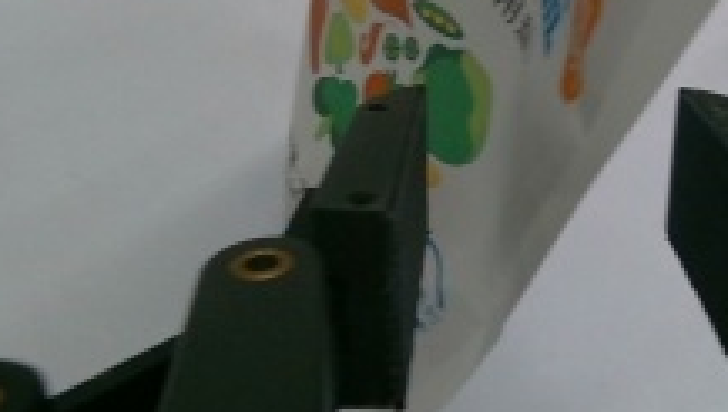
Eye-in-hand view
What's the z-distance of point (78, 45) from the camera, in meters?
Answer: 0.194
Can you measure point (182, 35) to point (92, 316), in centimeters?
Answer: 7.9
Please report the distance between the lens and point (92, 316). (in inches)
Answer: 6.4
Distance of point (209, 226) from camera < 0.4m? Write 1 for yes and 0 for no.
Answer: 1
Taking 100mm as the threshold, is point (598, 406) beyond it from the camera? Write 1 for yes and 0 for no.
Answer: 1
